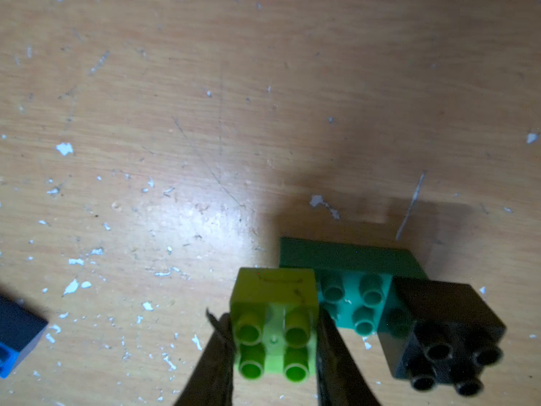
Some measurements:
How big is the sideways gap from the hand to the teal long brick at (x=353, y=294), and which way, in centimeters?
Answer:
Estimate: 3.6 centimeters to the right.
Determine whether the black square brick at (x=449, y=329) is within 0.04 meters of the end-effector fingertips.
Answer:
No
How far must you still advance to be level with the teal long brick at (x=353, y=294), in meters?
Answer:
About 0.011 meters along the axis.
